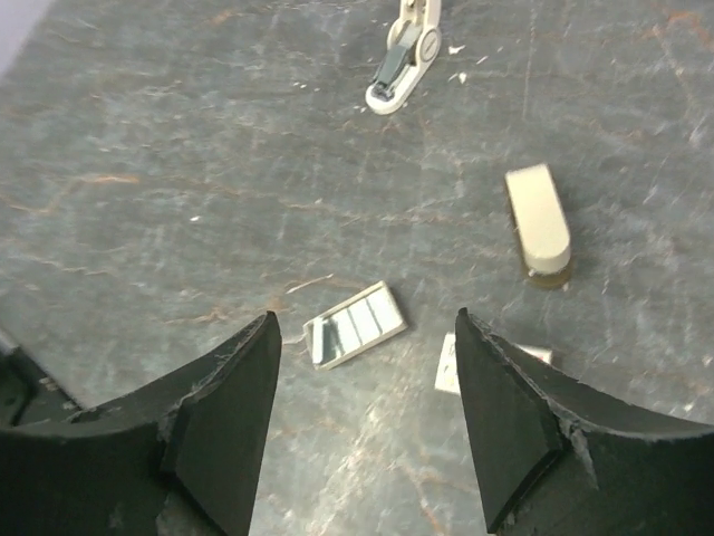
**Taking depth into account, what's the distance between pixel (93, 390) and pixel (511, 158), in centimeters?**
Close to 33 cm.

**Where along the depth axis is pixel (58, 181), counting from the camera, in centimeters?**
45 cm or so.

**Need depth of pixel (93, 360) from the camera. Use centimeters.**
Roughly 37 cm.

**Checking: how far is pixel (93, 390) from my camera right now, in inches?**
The depth is 14 in.

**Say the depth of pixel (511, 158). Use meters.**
It's 0.29 m away.

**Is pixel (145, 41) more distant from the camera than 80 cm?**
no

